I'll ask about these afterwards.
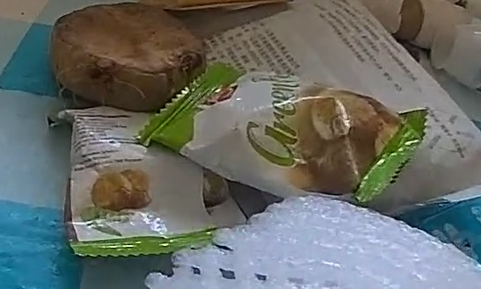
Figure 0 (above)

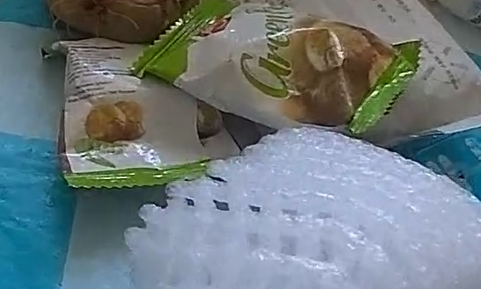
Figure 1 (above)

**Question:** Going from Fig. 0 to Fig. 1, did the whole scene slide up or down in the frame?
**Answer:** Up

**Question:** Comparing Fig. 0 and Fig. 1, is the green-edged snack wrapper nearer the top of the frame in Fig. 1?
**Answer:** Yes

